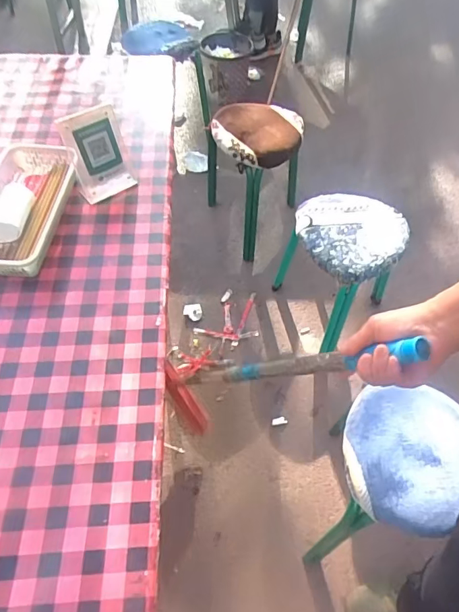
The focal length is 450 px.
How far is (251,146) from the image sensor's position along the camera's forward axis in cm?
136.0

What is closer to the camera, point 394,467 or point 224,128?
point 394,467

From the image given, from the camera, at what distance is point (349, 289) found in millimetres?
1145

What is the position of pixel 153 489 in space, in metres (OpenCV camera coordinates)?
(-0.096, 0.232, 0.586)

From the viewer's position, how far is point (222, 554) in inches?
45.24

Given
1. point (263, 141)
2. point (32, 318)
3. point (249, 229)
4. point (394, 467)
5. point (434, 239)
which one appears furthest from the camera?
point (434, 239)

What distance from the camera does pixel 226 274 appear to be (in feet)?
5.425

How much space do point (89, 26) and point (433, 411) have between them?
8.481ft

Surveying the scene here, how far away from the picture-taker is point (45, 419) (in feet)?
2.058

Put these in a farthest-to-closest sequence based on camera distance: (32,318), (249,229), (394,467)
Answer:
(249,229), (394,467), (32,318)

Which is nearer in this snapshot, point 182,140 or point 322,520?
point 322,520

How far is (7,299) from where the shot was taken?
0.724 meters

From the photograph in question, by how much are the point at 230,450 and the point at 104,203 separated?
0.788 metres

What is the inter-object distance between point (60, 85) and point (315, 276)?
0.949 meters

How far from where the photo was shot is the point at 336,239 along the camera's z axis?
1162 millimetres

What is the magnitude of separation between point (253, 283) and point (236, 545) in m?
0.836

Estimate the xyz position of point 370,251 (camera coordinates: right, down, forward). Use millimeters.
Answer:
(361, -140, 1150)

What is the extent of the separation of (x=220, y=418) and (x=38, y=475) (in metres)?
0.797

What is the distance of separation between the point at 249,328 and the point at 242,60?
4.391 ft

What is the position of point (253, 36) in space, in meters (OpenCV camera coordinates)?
(0.111, -1.265, 2.083)

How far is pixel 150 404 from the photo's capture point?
642 mm

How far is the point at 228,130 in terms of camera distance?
54.86 inches

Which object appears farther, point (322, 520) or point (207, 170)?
point (207, 170)
